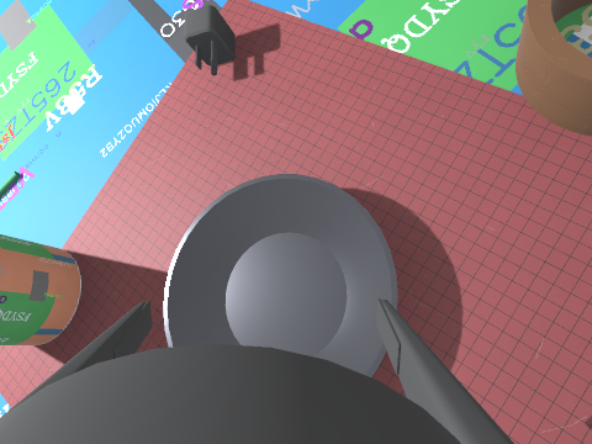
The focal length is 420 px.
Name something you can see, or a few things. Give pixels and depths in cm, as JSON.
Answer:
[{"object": "plug", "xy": [209, 37], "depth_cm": 30.2}, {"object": "plate", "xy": [283, 273], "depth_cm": 26.2}]

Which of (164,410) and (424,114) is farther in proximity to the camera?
(424,114)

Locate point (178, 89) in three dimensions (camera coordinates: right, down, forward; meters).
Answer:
(-0.094, -0.106, 0.340)

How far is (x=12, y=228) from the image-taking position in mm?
367

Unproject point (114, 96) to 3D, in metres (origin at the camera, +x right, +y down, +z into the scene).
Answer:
(-0.156, -0.108, 0.366)

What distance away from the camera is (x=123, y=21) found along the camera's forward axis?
1.274 ft

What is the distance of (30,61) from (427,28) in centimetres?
38.0

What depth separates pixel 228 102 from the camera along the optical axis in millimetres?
318

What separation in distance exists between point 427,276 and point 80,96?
33.5 cm

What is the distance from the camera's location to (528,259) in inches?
8.67

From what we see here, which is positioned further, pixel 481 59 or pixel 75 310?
pixel 75 310

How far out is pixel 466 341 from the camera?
0.22 metres

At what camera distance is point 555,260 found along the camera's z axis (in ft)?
0.71

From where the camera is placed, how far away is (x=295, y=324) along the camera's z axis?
0.25 metres

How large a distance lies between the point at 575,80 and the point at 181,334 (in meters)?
0.25

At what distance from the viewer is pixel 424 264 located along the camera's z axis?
0.780ft

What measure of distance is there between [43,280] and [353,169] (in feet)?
0.72

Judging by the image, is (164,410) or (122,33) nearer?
(164,410)
